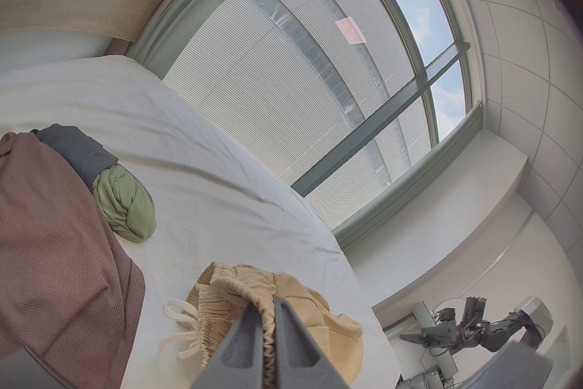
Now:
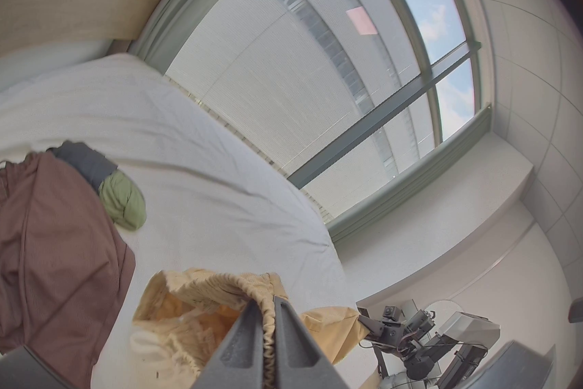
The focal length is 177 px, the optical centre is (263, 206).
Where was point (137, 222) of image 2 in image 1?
[144, 231]
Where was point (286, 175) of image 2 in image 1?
[289, 185]
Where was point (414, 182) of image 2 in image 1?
[414, 183]
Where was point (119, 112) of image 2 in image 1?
[118, 107]
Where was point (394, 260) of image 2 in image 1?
[401, 263]
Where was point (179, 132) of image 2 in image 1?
[184, 134]
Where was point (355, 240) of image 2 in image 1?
[360, 246]
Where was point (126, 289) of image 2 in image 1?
[135, 325]
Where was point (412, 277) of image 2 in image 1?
[420, 278]
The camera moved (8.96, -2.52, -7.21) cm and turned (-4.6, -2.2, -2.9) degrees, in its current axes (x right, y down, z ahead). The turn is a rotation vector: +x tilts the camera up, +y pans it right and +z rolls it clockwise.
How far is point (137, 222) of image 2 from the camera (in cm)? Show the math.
Match in image 1: (144, 231)
Lens distortion: too large to triangulate
Depth ≈ 32.3 cm
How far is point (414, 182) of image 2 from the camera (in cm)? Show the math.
Match in image 1: (414, 183)
Lens distortion: too large to triangulate
Depth ≈ 156.6 cm
